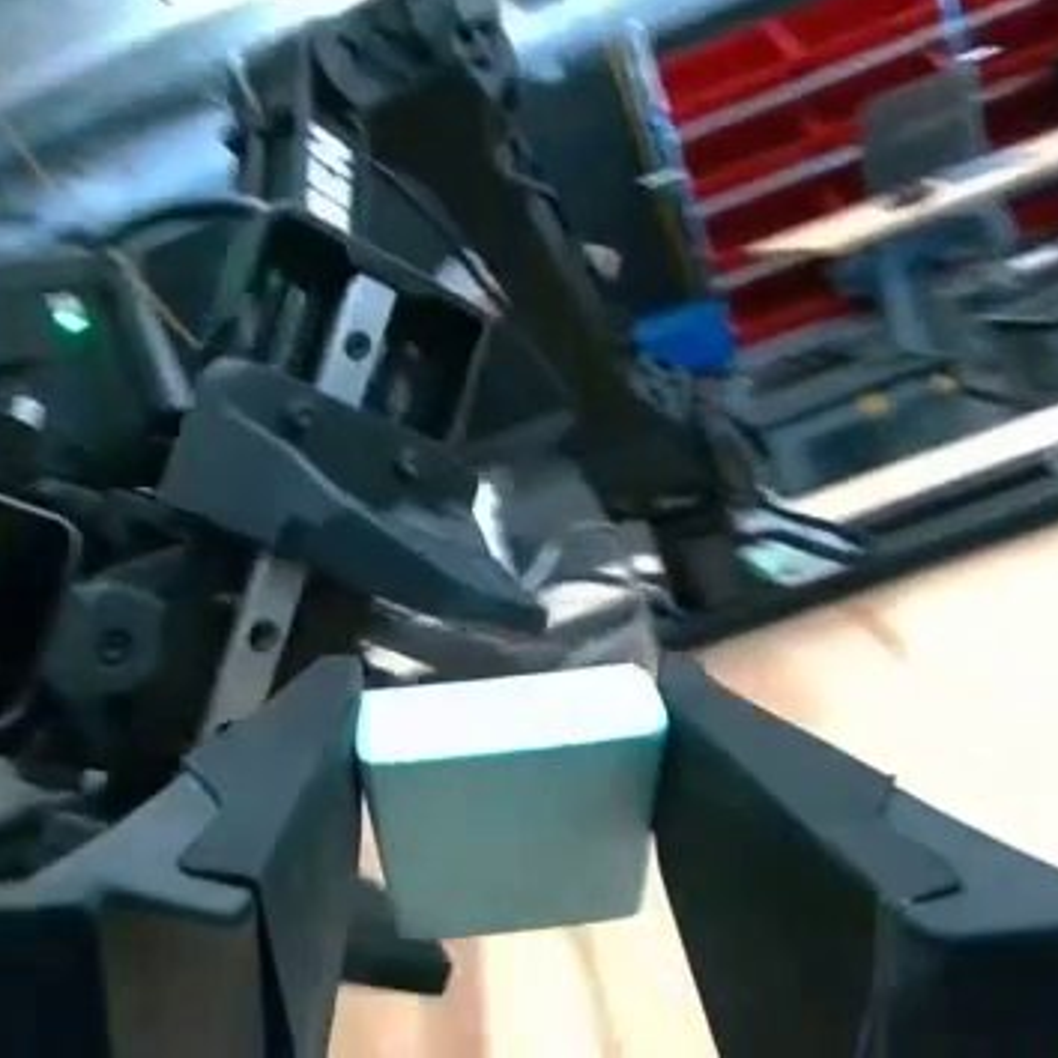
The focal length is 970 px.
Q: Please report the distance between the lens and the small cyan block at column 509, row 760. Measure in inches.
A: 3 inches
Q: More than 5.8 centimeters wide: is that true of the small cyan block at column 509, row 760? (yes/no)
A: no
